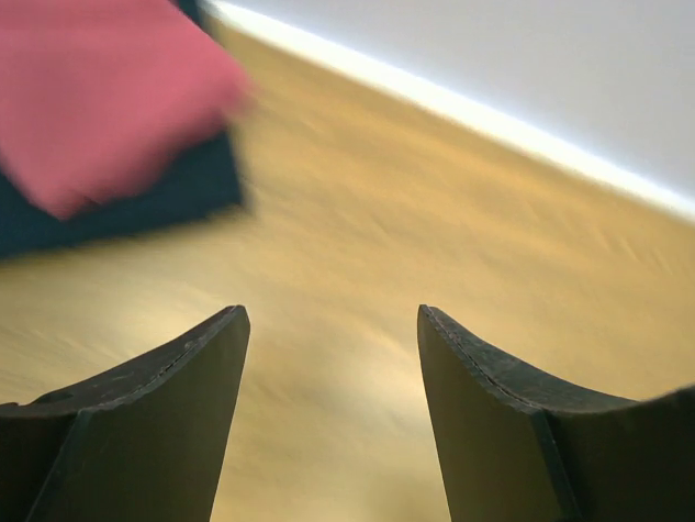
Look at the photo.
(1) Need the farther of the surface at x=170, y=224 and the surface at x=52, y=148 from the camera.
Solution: surface at x=170, y=224
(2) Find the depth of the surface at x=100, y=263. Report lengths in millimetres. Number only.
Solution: 344
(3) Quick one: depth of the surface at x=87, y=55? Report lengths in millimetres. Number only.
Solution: 313
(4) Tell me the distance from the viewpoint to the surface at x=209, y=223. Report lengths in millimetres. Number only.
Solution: 370
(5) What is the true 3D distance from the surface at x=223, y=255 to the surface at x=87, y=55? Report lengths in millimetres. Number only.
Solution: 176
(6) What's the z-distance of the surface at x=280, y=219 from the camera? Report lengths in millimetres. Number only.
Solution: 386
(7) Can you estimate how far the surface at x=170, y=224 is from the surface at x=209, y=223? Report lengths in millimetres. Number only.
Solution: 35
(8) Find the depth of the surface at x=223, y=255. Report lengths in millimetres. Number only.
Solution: 368
